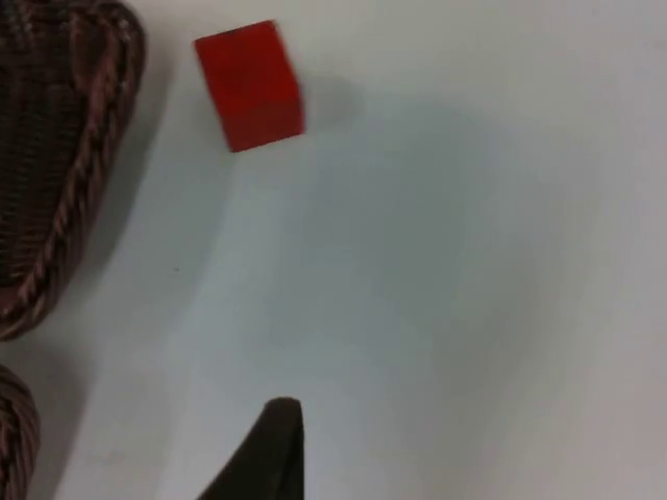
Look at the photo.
Given 0.2 m, is the point at column 366, row 443 nearer the camera than that? Answer yes or no. -> no
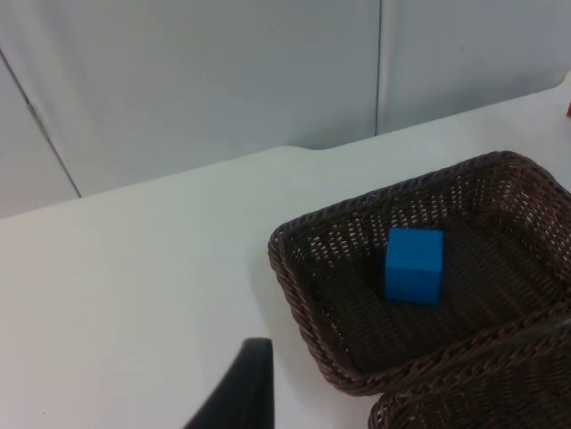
Given 0.3 m, is the point at column 68, row 195 nearer the camera than that? Answer yes or no. -> no
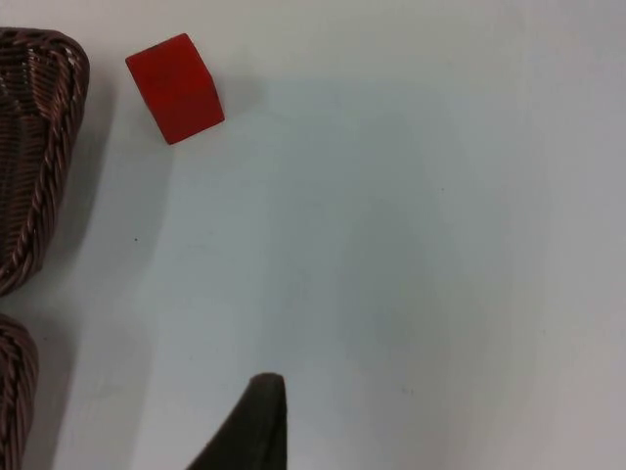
Given 0.8 m, is the point at column 370, row 245 nearer the camera than that? Answer yes or no. -> yes
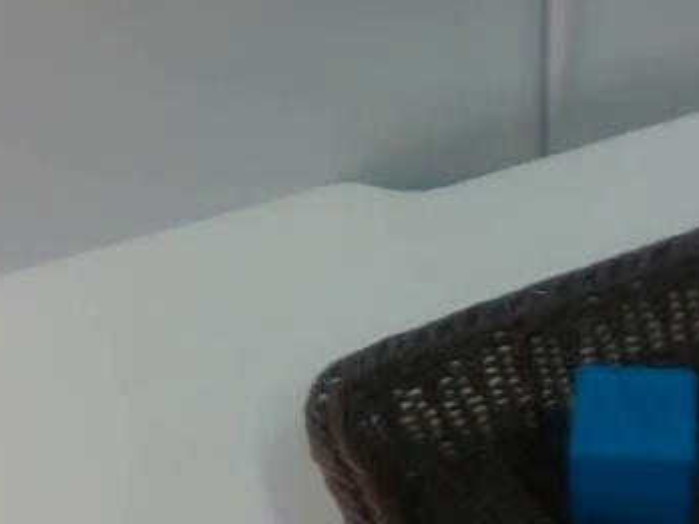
Given 0.29 m, is the point at column 473, row 41 nearer the camera than that? Answer yes or no. -> no
